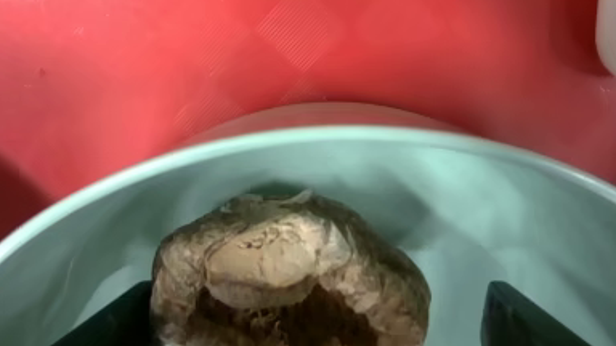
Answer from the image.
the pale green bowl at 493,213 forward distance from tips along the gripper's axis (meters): 0.014
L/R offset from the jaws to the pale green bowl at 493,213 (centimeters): 3.4 right
